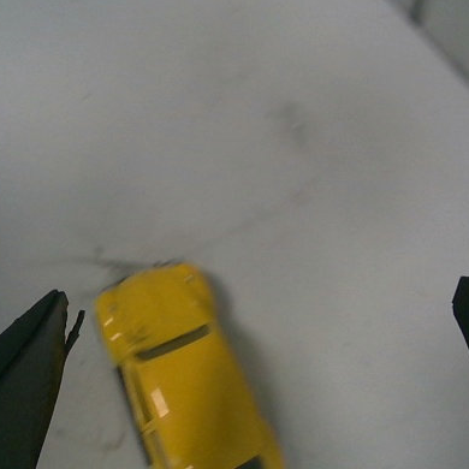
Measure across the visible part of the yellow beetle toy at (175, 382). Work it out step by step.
Actual size ≈ 4.1 cm
Edges: (129, 400), (236, 360)
Size in pixels = √((236 - 129)² + (400 - 360)²) = 114 px
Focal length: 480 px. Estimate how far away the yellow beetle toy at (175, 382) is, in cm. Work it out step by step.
Depth = focal length × actual size / size in pixels = 480 × 4.1 / 114 = 17.3 cm
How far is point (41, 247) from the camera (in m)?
0.22
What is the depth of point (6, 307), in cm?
20.8
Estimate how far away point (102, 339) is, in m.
0.20
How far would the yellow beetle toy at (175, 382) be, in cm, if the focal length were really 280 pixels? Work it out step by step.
Depth = focal length × actual size / size in pixels = 280 × 4.1 / 114 = 10.1 cm
